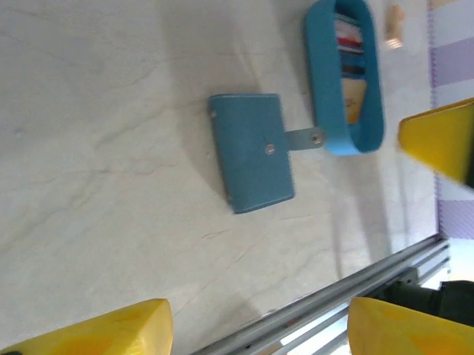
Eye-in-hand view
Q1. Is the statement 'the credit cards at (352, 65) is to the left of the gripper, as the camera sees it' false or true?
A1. false

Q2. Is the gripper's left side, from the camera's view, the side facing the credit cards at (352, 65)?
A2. no

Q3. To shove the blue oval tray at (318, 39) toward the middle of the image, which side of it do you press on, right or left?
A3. right

